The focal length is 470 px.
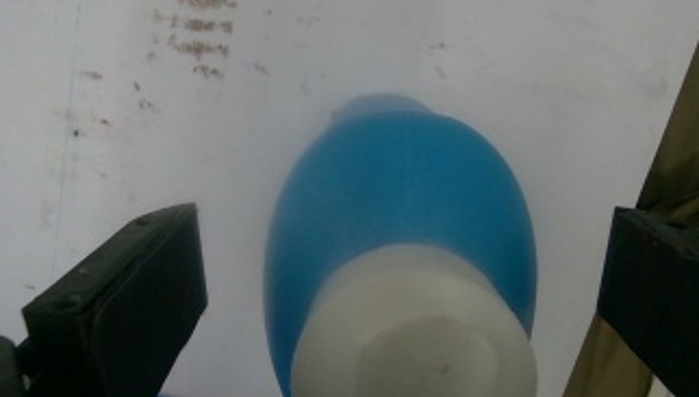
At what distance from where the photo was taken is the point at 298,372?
64 mm

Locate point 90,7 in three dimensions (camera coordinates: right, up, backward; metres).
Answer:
(-0.126, 0.093, -0.228)

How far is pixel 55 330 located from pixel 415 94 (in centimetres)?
19.9

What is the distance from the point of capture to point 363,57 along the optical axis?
231 mm

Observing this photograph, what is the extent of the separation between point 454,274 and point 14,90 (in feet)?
0.859

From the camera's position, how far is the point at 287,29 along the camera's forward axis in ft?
0.750

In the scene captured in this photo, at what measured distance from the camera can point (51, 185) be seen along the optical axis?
0.809 feet

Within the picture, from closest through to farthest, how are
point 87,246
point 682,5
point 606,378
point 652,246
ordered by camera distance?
1. point 652,246
2. point 682,5
3. point 87,246
4. point 606,378

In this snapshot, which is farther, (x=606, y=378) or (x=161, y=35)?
(x=606, y=378)

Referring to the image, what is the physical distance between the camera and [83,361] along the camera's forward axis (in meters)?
0.062

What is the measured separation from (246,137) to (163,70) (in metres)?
0.052

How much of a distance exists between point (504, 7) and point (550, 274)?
0.458 feet

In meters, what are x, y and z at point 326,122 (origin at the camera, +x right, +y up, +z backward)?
(-0.011, 0.038, -0.237)

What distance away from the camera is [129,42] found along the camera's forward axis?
0.758 feet

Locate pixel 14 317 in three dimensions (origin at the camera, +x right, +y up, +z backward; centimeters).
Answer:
(-18.7, -6.6, -26.2)

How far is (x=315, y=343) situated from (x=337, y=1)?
199 mm

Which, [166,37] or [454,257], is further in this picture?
[166,37]

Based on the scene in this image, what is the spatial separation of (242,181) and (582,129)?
175 mm

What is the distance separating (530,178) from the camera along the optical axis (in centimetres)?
24.1

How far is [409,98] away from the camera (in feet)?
0.767

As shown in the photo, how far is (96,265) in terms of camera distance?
2.89 inches

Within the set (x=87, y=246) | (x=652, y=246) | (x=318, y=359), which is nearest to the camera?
(x=318, y=359)

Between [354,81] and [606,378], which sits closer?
[354,81]
